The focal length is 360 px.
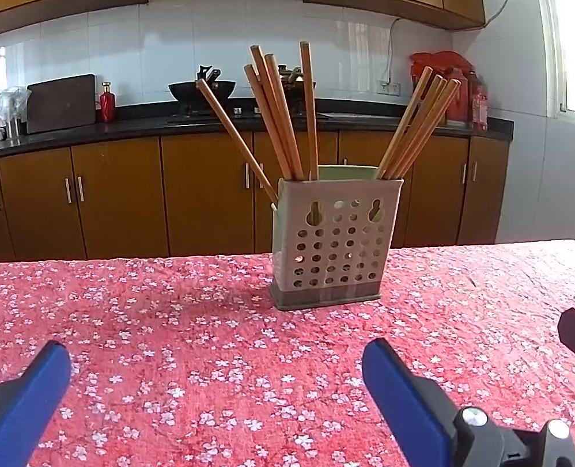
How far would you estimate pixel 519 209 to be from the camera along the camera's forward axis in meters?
1.77

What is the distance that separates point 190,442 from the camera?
207 millimetres

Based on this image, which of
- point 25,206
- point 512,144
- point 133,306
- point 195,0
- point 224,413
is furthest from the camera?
point 512,144

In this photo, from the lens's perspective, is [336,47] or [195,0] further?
[336,47]

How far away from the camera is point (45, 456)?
0.16 meters

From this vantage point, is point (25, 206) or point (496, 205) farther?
point (496, 205)

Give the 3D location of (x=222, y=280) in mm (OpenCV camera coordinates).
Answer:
(-79, 58, 429)

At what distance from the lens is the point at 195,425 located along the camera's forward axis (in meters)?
0.22

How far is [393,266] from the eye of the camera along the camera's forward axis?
1.613 ft

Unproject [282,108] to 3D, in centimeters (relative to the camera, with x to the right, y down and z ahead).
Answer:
(-0.2, -9.9, 26.9)

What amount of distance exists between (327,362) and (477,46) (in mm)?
2404

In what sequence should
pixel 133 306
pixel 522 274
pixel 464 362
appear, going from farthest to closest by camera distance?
pixel 522 274
pixel 133 306
pixel 464 362

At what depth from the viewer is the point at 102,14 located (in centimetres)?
149.1

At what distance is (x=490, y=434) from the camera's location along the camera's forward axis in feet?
0.21

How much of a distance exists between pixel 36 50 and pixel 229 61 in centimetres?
113.9

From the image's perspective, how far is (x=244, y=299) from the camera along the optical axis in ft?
1.29

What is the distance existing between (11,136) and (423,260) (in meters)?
2.04

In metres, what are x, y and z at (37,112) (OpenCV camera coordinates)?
(-1.330, -0.694, 1.501)

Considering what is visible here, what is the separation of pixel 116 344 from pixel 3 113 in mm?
1930

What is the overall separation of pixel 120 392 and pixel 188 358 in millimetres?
71

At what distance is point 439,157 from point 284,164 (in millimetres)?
1610

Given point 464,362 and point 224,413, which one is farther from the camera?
point 464,362

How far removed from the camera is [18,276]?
0.39 meters
